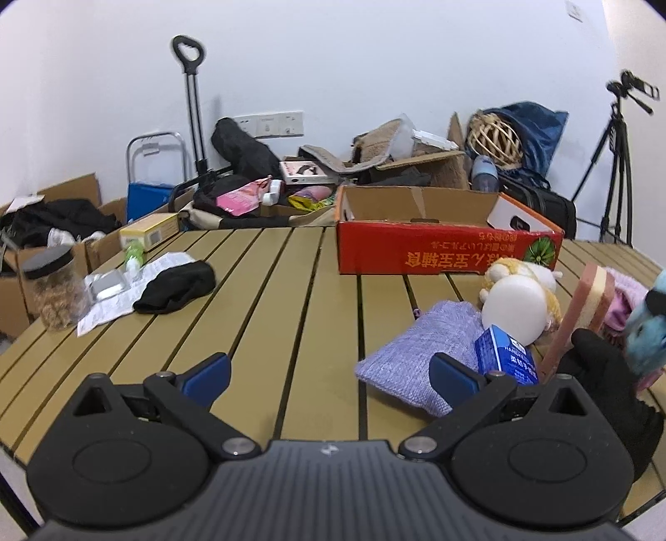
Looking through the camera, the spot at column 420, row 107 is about 37.6 inches away.
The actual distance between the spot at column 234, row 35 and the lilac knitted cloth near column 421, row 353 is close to 48.2 inches.
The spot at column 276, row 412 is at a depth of 8.5 inches.
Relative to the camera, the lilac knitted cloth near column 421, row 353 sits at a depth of 8.3 inches.
